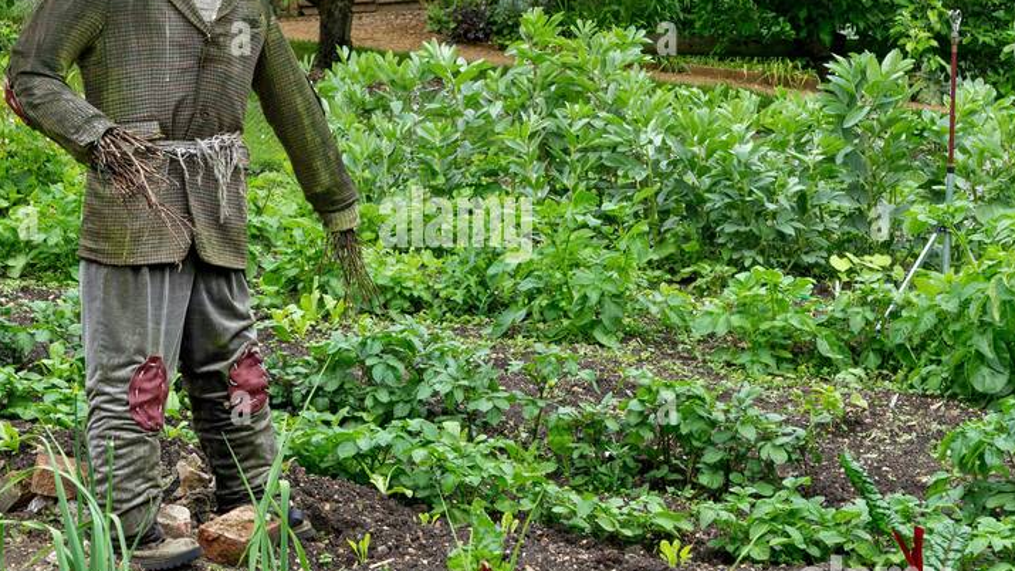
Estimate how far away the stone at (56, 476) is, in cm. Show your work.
Edges: (30, 490), (84, 490)
Actual size ≈ 13.3 cm
Size in pixels = 84 - 30 = 54 px
Focal length ≈ 1940 px
Depth = focal length * actual size / size in pixels = 1940 * 13.3 / 54 = 477.8 cm
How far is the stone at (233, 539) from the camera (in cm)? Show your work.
Edges: (203, 556), (272, 514)
Actual size ≈ 18.3 cm
Size in pixels = sqrt((272 - 203)^2 + (556 - 514)^2) = 81 px
Depth = focal length * actual size / size in pixels = 1940 * 18.3 / 81 = 438.3 cm
